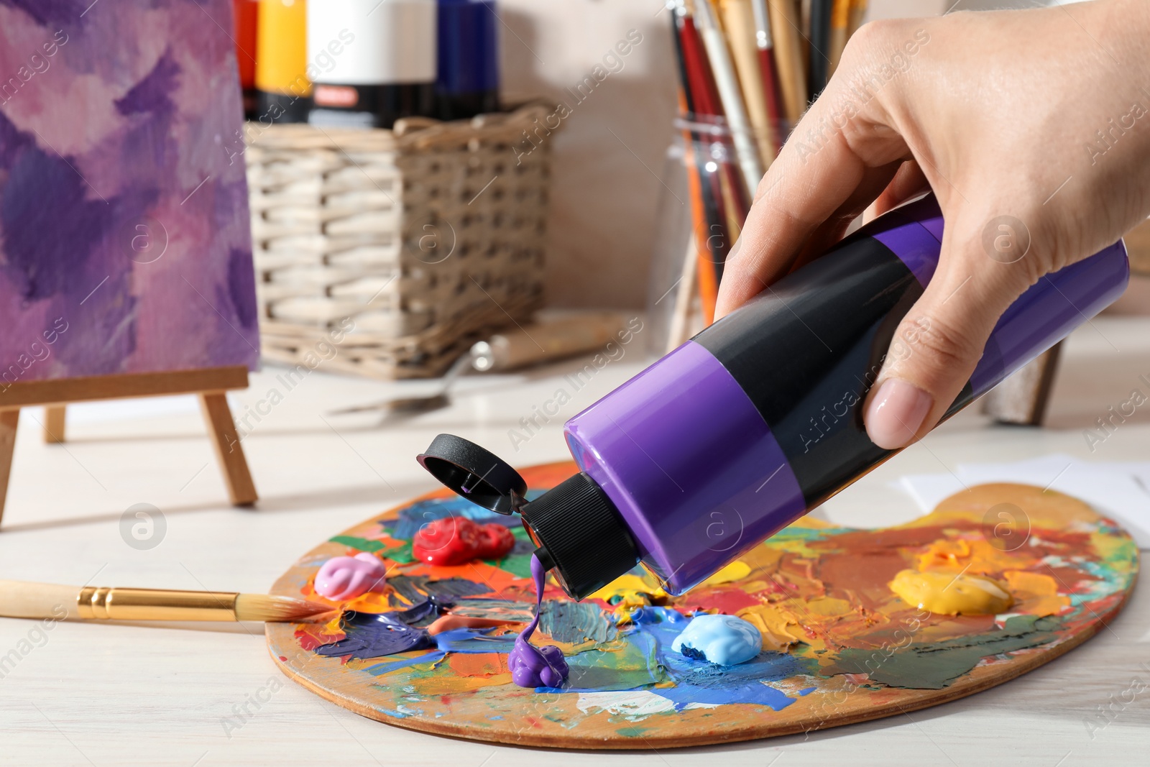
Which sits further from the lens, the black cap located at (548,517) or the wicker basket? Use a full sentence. In terms of distance to the camera, between the wicker basket and the black cap located at (548,517) the larger belongs to the wicker basket.
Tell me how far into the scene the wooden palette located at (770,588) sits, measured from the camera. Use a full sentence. The z-distance from the camera to the wooden palette located at (770,588) is 0.507 m.
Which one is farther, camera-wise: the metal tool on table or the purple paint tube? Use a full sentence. Of the two, the metal tool on table and the purple paint tube, the farther is the metal tool on table.
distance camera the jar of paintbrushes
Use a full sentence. The estimated depth of the jar of paintbrushes from the camera is 0.674 m.
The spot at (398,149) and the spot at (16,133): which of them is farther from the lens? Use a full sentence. Of the spot at (398,149) and the spot at (16,133), the more remote from the camera is the spot at (398,149).
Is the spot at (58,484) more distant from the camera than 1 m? No.
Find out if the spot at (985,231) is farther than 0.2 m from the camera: Yes.
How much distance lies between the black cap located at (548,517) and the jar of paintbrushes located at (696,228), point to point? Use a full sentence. The vector from the black cap located at (548,517) to the jar of paintbrushes located at (696,228) has a length of 0.251 m.
